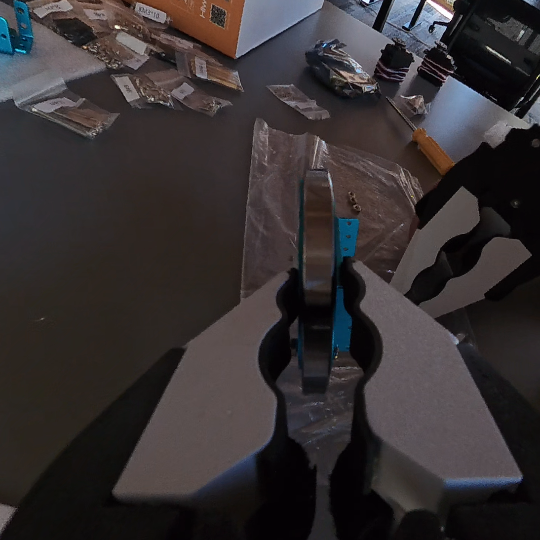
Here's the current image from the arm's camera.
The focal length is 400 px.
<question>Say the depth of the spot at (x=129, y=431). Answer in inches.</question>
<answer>approximately 3.0 inches</answer>
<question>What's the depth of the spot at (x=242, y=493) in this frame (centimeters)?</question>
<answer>approximately 6.6 centimeters</answer>
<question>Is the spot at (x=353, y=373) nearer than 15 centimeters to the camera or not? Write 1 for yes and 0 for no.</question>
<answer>0</answer>
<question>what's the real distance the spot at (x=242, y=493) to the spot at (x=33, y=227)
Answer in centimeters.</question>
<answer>approximately 22.2 centimeters</answer>
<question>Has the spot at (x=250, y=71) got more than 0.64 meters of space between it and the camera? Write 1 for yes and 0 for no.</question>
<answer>0</answer>
